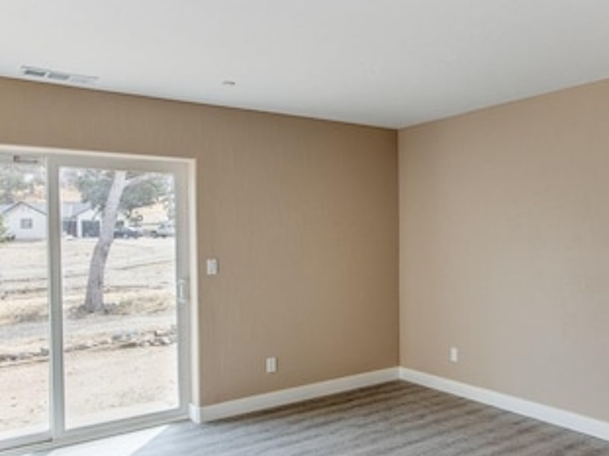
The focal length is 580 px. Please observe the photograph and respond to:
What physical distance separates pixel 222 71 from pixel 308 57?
649 mm

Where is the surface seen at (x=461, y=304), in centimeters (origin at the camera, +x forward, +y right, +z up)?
(507, 142, -69)

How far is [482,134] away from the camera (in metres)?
4.83

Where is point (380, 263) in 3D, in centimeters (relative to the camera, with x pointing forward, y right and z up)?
(568, 77, -35)

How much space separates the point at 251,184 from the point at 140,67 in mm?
1438

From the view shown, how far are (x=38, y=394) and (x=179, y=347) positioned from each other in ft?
3.26

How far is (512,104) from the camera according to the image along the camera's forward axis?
4.57 metres

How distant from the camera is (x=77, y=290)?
4.47 meters

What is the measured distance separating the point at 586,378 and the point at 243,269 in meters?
2.83

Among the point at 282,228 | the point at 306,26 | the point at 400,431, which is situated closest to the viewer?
the point at 306,26

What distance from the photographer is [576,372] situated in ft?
13.2

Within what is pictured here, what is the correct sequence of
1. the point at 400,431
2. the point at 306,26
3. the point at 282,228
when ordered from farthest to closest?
1. the point at 282,228
2. the point at 400,431
3. the point at 306,26

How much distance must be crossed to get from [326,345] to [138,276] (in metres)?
1.74

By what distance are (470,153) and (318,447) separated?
2726mm

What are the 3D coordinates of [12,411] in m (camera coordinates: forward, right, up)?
(4.28, -1.94, -1.26)

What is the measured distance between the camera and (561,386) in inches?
163

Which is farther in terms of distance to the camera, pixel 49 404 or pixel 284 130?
pixel 284 130

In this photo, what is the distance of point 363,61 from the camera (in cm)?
358

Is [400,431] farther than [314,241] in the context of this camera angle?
No

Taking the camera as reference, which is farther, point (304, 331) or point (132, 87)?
point (304, 331)

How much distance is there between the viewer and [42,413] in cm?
436

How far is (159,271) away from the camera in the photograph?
478 cm

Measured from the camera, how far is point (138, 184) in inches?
185
